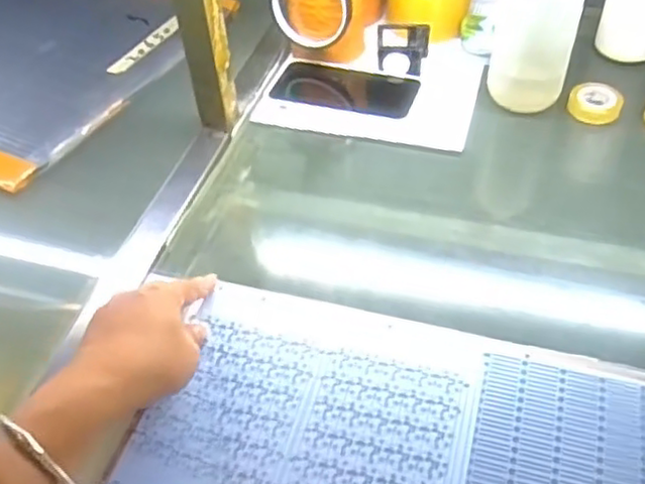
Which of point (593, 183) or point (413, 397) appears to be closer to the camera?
point (413, 397)

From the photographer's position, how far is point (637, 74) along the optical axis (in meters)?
0.714

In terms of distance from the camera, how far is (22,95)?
0.734 m

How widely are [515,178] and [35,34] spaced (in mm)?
584

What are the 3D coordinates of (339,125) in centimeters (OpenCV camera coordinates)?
(1.7, -11.5, 66.7)

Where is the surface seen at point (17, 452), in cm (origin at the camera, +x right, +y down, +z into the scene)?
(-15.3, 10.6, 34.1)

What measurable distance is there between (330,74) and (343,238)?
259 mm

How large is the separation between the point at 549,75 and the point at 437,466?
0.394 meters

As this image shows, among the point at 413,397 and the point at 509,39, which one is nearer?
the point at 413,397

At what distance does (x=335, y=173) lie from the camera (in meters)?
0.621

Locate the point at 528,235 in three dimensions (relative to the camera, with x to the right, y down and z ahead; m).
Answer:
(0.172, -0.005, 0.561)

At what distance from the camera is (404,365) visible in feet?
1.570

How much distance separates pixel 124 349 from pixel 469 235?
0.986 feet

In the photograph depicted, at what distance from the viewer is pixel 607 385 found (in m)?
0.458

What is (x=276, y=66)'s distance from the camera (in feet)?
2.390

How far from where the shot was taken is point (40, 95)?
73.3 cm

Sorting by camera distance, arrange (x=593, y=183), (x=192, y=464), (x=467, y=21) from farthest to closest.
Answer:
(x=467, y=21) → (x=593, y=183) → (x=192, y=464)

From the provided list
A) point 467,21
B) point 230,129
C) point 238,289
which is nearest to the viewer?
point 238,289

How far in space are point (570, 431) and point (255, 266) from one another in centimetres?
26.5

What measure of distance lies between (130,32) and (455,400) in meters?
0.575

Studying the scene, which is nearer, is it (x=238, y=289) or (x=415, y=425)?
(x=415, y=425)

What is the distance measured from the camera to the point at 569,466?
1.383ft

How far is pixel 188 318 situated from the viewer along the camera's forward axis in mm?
513
